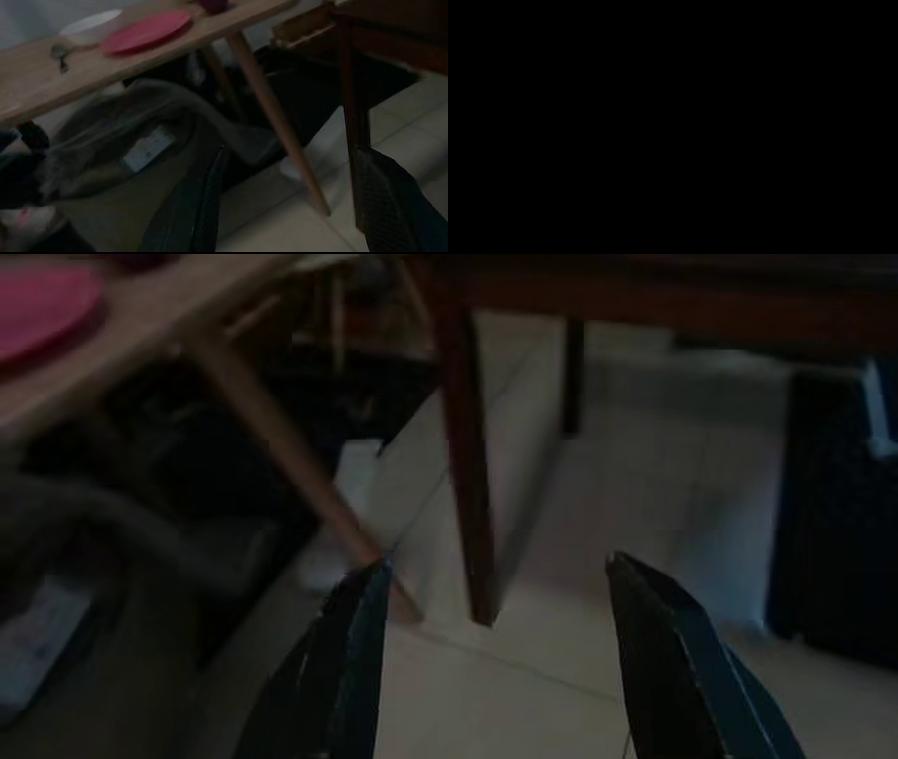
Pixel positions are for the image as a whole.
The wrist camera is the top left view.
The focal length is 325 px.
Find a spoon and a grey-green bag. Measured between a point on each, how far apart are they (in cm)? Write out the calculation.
Spoon: pixel (59, 54), depth ~ 76.1 cm
Grey-green bag: pixel (133, 157), depth ~ 85.2 cm
Gap across the image ~ 29.3 cm
Depth gap = 85.2 - 76.1 = 9.1 cm
Straight-line distance = sqrt(gap across the image**2 + depth gap**2) = sqrt(29.3**2 + 9.1**2) = 30.7 cm
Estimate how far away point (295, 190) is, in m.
1.109
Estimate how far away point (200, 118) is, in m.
1.006
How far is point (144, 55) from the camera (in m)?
0.621
